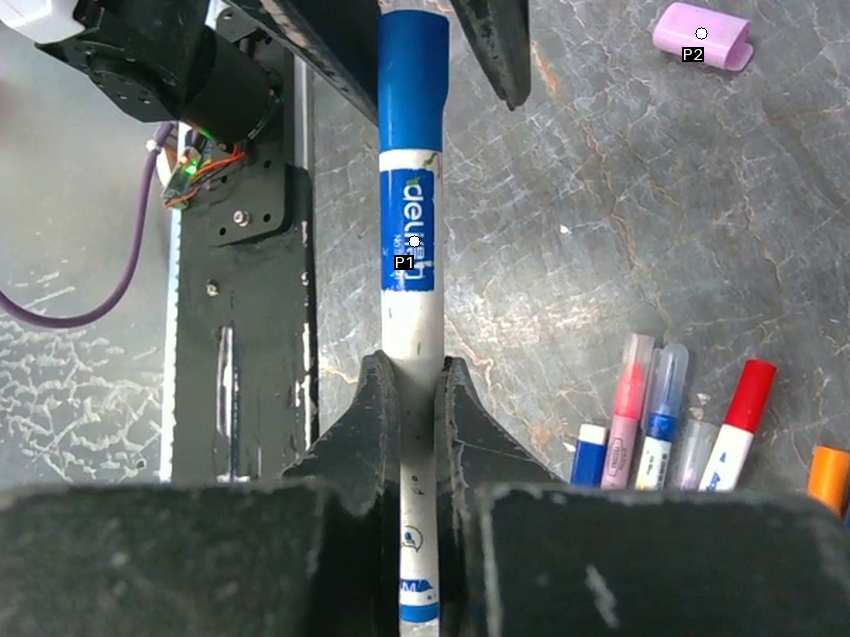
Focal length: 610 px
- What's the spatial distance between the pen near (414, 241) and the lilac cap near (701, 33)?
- about 9.1 inches
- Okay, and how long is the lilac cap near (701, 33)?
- about 1.9 inches
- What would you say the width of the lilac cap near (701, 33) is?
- about 1.0 inches
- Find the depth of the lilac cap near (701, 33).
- about 11.3 inches
